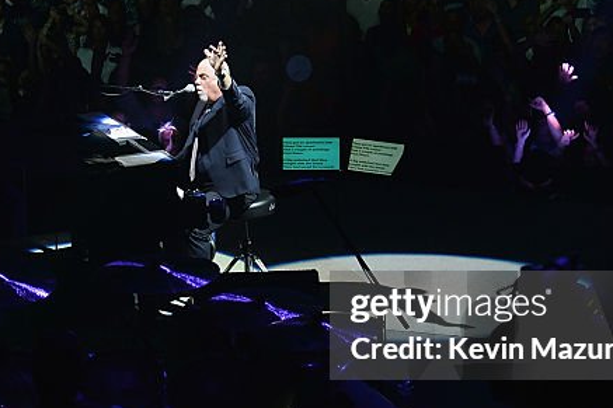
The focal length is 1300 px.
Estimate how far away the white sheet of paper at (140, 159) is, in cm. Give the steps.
Edge pixels: (116, 162), (169, 155)
Real size ≈ 36.6 cm
Size in the image = √((169 − 116)² + (162 − 155)²) = 53 px
Distance from the camera = focal length × real size ÷ size in the image = 1300 × 36.6 ÷ 53 = 897.7 cm
